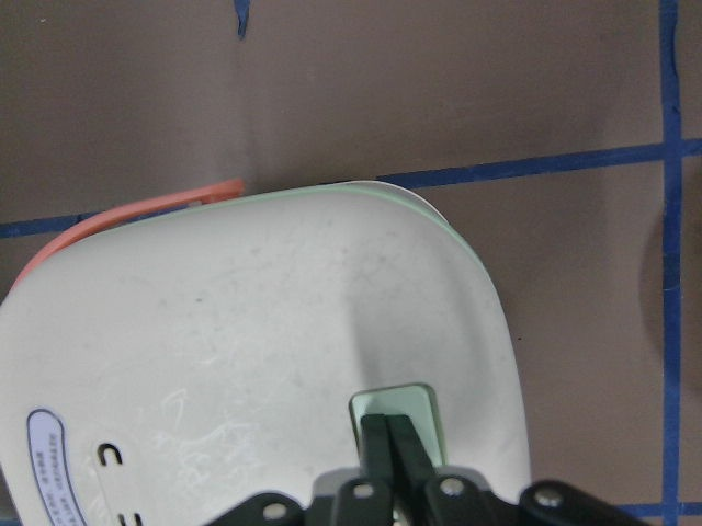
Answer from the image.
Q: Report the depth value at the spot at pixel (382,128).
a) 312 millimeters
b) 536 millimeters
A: a
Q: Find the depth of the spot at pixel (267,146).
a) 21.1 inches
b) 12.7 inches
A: b
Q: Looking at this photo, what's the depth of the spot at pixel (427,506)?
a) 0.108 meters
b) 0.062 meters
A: a
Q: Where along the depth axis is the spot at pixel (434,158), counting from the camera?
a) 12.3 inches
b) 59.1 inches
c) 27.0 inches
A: a
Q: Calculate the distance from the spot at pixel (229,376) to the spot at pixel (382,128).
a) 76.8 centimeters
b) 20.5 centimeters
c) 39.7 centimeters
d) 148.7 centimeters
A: b
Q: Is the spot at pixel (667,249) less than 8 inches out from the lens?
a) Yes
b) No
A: b
